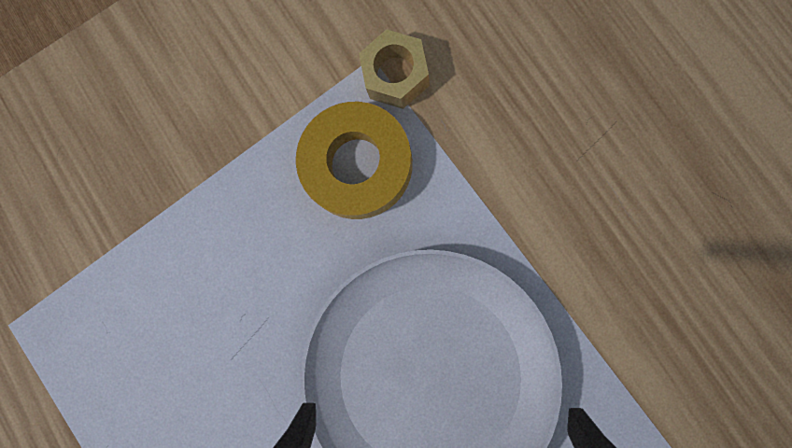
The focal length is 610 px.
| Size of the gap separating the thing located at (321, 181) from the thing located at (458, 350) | 2.8cm |
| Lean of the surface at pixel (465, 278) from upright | 61 degrees |
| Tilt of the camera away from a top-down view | 8 degrees |
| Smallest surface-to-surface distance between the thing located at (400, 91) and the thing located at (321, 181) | 0.8cm |
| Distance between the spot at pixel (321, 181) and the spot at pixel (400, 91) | 7.1cm |
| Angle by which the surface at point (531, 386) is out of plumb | 63 degrees |
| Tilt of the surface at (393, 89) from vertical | 90 degrees |
